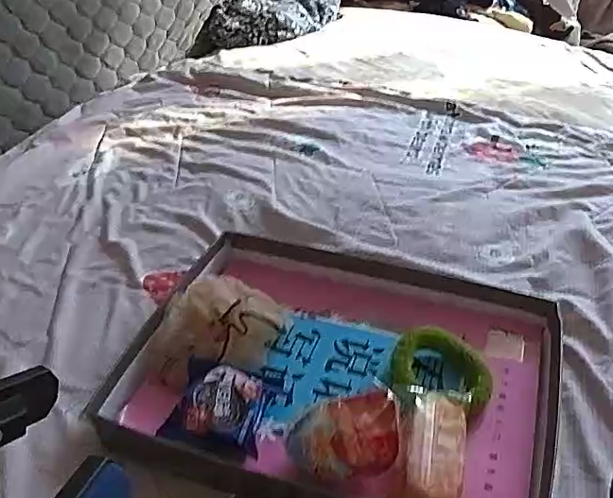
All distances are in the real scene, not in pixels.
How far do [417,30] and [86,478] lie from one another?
4.793 feet

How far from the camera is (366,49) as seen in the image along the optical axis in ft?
4.016

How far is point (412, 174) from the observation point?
0.679 m

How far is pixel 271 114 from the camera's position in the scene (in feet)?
2.688

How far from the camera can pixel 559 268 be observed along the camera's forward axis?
523mm

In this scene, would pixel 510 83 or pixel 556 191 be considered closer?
pixel 556 191

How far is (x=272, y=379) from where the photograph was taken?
416 mm

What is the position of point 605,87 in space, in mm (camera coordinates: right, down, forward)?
(643, -368, 1117)

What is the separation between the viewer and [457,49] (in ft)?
4.147

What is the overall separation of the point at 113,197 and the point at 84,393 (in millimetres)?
286

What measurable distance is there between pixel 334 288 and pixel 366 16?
4.024 ft

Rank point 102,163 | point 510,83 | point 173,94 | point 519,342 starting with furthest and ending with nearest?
1. point 510,83
2. point 173,94
3. point 102,163
4. point 519,342

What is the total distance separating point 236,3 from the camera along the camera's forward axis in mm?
1305

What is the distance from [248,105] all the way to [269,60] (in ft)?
1.038

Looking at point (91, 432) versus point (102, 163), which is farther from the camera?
point (102, 163)

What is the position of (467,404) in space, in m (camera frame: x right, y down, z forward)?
(0.109, 0.106, 0.374)

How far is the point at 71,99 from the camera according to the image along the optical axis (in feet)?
3.087

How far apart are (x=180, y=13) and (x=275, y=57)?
9.93 inches

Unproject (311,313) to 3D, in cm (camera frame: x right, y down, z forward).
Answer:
(0.4, 5.4, 48.8)

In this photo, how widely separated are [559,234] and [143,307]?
1.373ft

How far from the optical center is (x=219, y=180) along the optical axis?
0.663m

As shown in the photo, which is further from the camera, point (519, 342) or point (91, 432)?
point (519, 342)

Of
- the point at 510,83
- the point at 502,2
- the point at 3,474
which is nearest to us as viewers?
the point at 3,474
